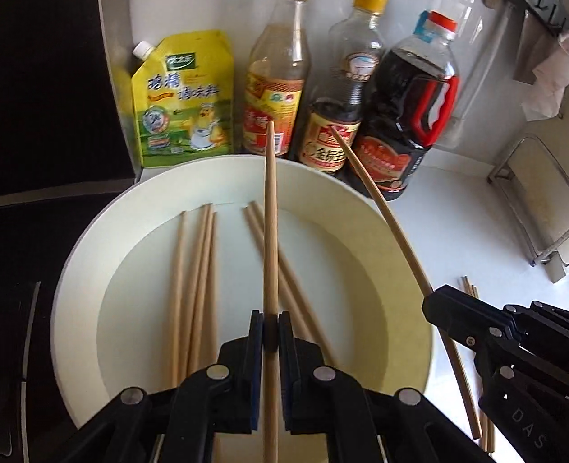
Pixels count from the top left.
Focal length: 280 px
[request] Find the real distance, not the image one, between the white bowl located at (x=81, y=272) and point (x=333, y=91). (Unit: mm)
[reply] 298 mm
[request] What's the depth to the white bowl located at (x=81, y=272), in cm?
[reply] 17.4 cm
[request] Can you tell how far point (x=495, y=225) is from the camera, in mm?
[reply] 404 mm
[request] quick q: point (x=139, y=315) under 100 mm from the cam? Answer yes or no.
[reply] No
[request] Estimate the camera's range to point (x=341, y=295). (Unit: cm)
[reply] 24.8 cm
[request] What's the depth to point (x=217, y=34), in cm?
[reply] 25.2 cm
